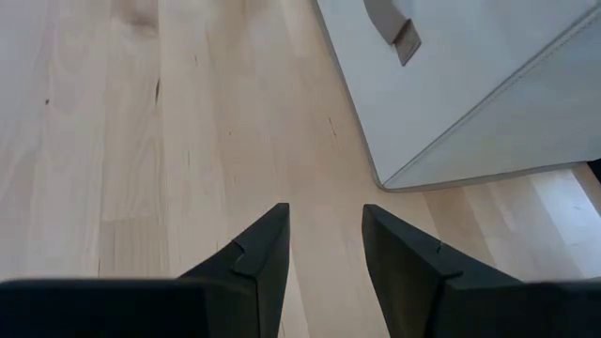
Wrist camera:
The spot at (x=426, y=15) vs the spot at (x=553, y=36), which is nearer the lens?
spot at (x=553, y=36)
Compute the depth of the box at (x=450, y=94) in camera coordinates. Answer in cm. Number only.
18.9
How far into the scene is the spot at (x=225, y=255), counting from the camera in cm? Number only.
6.7
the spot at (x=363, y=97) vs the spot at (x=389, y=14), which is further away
spot at (x=363, y=97)
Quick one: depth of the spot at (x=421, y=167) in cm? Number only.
23.7
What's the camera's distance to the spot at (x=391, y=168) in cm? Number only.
25.4
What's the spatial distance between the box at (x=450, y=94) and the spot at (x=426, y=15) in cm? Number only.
5.6
